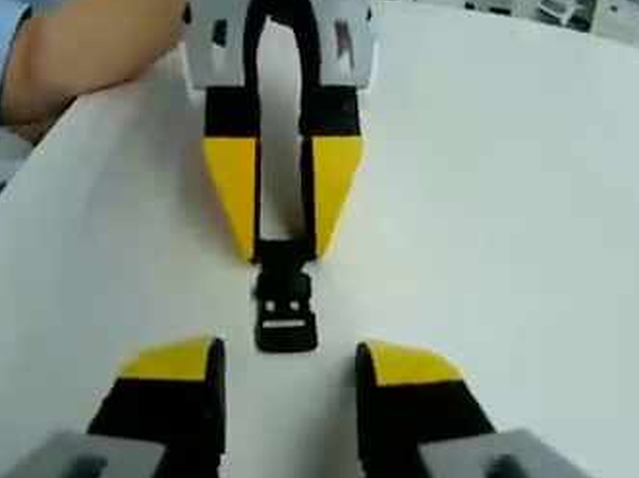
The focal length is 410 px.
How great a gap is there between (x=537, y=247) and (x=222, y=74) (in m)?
0.168

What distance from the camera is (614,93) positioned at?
37.4 cm

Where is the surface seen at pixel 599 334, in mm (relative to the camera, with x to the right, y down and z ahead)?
(124, 48, 147)

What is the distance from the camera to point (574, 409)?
4.86 inches

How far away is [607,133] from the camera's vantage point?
28.9 centimetres

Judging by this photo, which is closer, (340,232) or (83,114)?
(340,232)

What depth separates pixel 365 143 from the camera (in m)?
0.245

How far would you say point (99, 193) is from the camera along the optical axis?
19.3 centimetres

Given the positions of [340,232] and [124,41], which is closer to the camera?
[340,232]

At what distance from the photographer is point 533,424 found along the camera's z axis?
121 mm

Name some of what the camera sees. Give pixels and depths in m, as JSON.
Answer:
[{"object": "buckle", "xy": [284, 311], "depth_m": 0.141}]

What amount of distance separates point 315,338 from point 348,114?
0.268 feet

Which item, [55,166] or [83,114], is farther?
[83,114]

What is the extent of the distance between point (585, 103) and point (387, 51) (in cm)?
22.1

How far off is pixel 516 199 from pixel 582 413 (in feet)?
0.428

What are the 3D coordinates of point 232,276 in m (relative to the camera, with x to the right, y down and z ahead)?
(-0.035, 0.016, 0.165)

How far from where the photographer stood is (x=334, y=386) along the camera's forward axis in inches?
5.27

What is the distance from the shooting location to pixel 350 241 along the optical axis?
0.603ft
